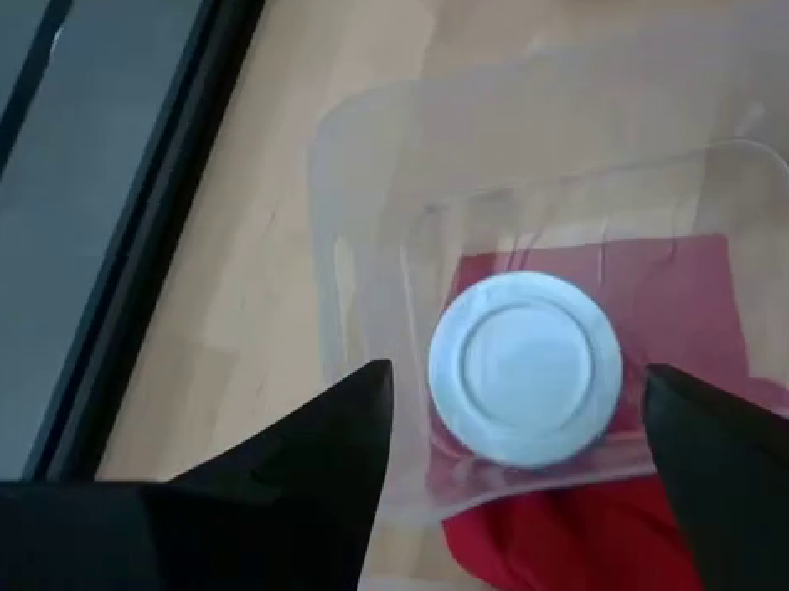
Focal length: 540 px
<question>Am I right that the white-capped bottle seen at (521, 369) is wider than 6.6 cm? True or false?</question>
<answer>False.</answer>
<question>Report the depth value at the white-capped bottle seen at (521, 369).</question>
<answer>~125 mm.</answer>
